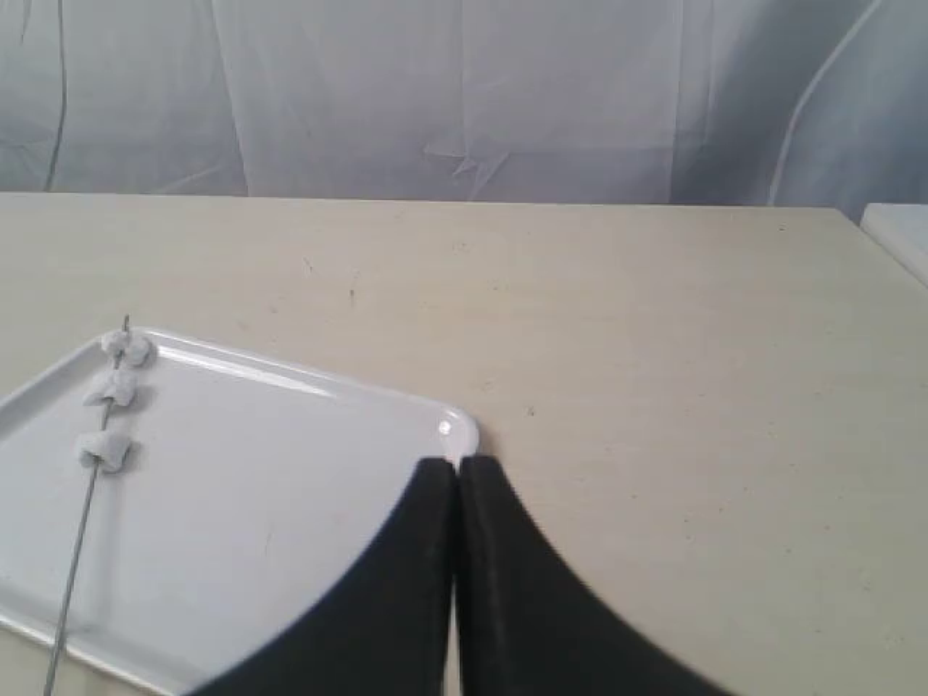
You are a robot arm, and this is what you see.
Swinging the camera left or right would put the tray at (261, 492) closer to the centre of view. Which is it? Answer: Left
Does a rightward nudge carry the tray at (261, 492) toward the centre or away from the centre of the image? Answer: Toward the centre
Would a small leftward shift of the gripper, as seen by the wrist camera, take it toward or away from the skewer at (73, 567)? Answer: Toward
